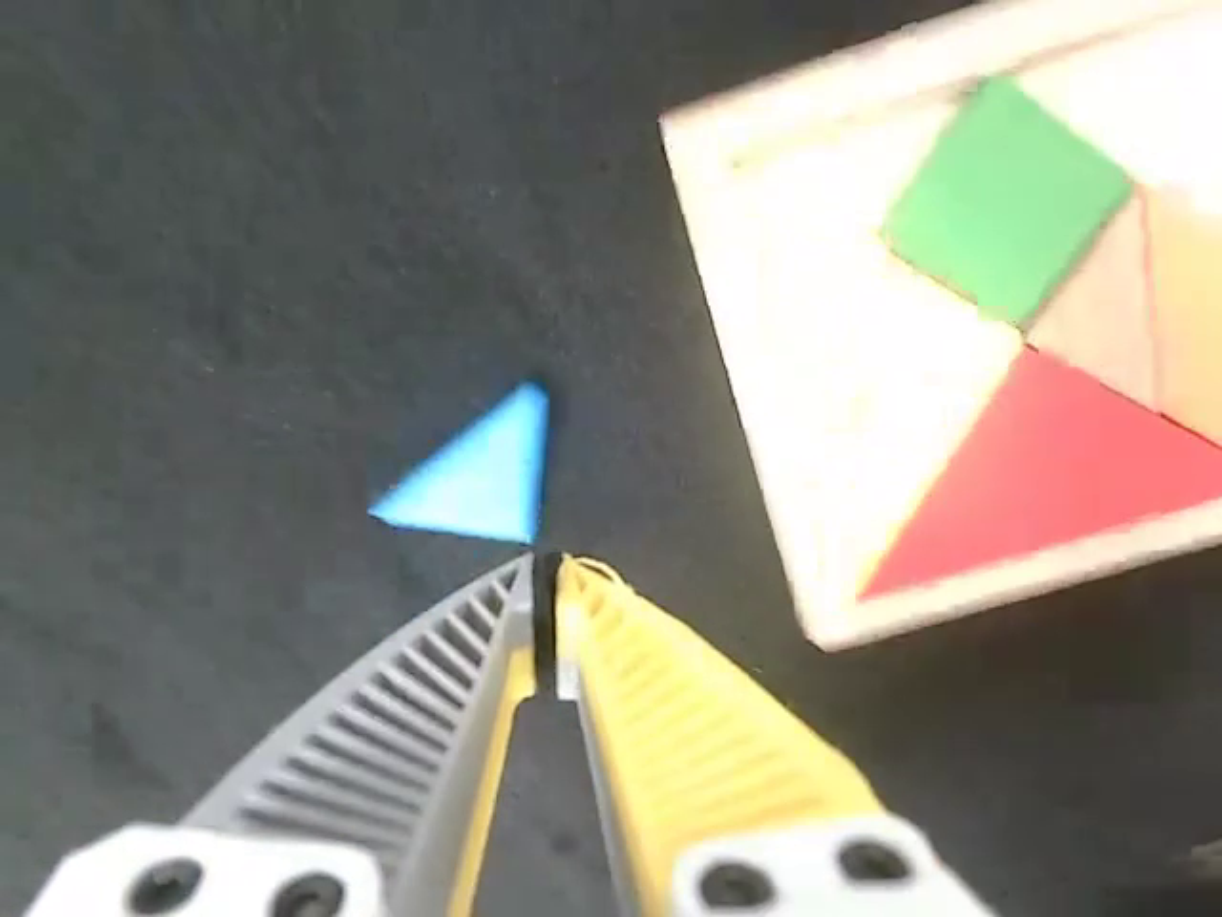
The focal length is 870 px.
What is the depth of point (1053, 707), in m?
0.216
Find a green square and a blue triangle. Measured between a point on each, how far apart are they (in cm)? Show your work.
Green square: pixel (1012, 195), depth ≈ 17.2 cm
Blue triangle: pixel (478, 488), depth ≈ 19.7 cm
Gap across the image ≈ 12.3 cm
Depth gap = 19.7 − 17.2 = 2.5 cm
Total distance = √(gap across the image² + depth gap²) = √(12.3² + 2.5²) = 12.6 cm
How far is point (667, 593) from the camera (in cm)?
20.8
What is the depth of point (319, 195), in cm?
17.6
